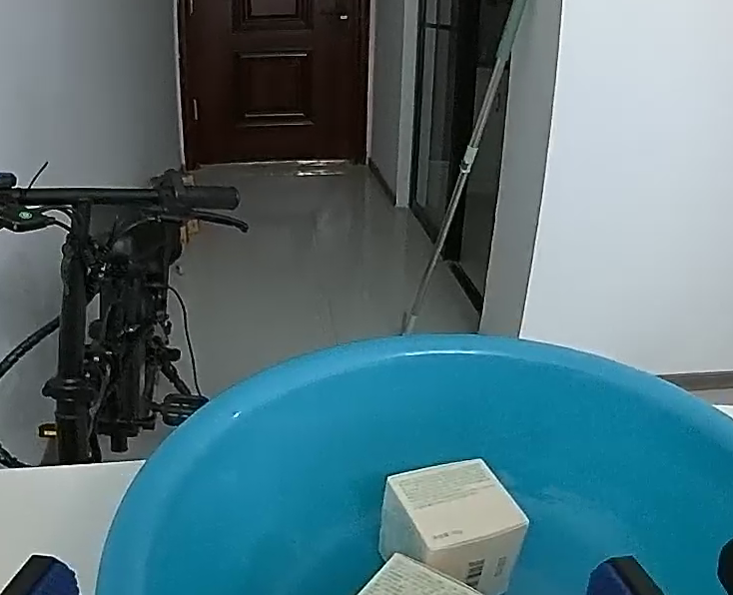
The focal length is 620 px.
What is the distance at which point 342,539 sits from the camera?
33.6 cm

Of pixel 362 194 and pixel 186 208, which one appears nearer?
pixel 186 208

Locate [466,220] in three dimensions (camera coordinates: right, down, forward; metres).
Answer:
(0.418, -0.328, 2.536)

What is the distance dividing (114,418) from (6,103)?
2.550 feet

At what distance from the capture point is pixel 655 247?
1.570 meters

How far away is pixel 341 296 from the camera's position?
2368mm

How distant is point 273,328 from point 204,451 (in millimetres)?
1855

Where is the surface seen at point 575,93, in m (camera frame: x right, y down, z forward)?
(0.502, -0.502, 1.366)

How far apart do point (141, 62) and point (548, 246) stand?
81.65 inches

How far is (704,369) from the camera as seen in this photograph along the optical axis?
179.3 cm

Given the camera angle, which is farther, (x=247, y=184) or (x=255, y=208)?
(x=247, y=184)

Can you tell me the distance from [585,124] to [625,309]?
0.560 meters

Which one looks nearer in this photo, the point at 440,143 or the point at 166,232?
the point at 166,232

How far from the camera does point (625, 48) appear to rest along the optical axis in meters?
1.323

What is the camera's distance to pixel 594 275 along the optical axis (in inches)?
62.71

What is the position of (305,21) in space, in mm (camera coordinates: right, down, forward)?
(-364, -1769, 3619)

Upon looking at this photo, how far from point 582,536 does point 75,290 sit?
650mm

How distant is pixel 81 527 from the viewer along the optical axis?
0.341 meters

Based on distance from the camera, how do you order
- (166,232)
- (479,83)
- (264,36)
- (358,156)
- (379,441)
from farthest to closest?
(358,156), (264,36), (479,83), (166,232), (379,441)

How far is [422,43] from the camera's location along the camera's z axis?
2905 mm

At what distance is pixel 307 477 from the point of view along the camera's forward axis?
1.095 feet

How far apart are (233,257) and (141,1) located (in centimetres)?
133.0

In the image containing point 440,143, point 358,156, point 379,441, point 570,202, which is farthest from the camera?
point 358,156
